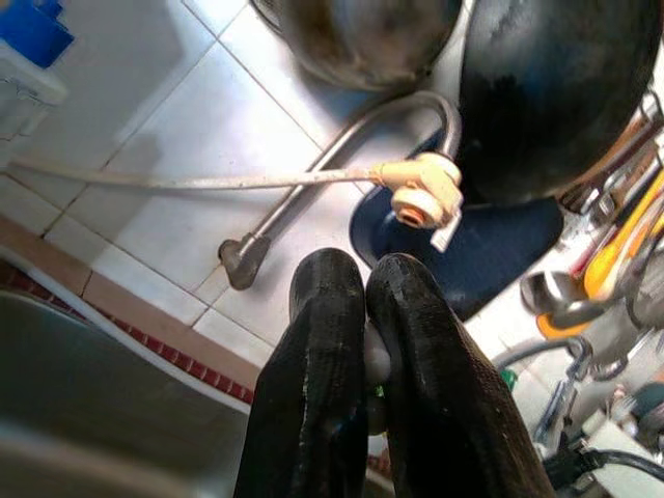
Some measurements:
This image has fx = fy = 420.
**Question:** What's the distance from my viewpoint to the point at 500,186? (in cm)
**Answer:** 42.4 cm.

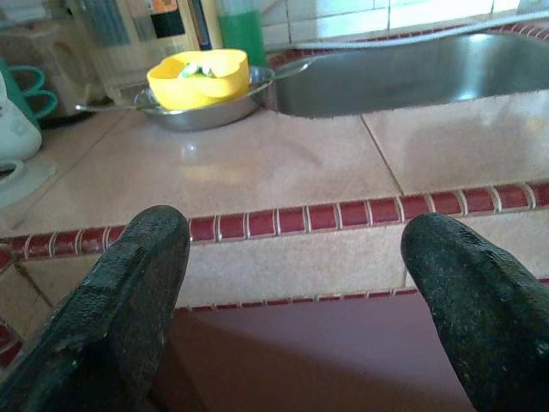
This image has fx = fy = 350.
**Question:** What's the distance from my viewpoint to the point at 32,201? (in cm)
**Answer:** 29.1 cm.

